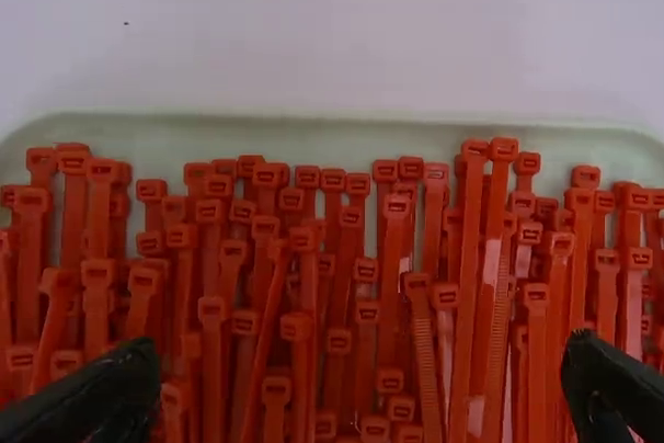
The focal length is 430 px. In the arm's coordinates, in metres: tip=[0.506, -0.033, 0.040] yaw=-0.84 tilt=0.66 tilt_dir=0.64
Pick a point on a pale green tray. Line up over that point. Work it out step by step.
Pale green tray: at (329, 129)
Going straight down, the gripper lands at: (351, 331)
Offset right in the picture: about -0.008 m
Offset up in the picture: about 0.073 m
Picture right, in the arm's axes = (cos(yaw), sin(yaw)) = (cos(-0.84), sin(-0.84)) = (0.667, -0.745)
Picture up, in the arm's axes = (-sin(yaw), cos(yaw)) = (0.745, 0.667)
Move = offset right * picture right + offset up * picture up = -0.008 * (0.667, -0.745) + 0.073 * (0.745, 0.667) = (0.049, 0.055) m
Target = tip + move = (0.506, -0.033) + (0.049, 0.055) = (0.555, 0.022) m
Length of the move = sqrt(0.049^2 + 0.055^2) = 0.074 m
Already lined up (within 0.02 m)? 0.074 >= 0.02, so no
